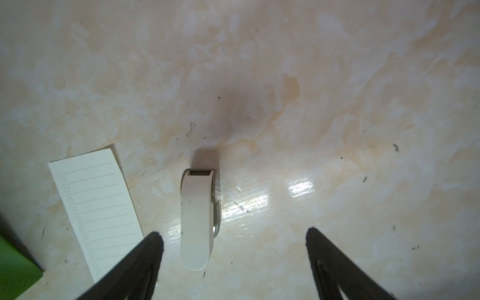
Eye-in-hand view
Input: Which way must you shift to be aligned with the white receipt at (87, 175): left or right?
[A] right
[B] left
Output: [B] left
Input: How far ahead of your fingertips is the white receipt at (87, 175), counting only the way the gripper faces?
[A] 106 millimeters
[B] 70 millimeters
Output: [B] 70 millimeters
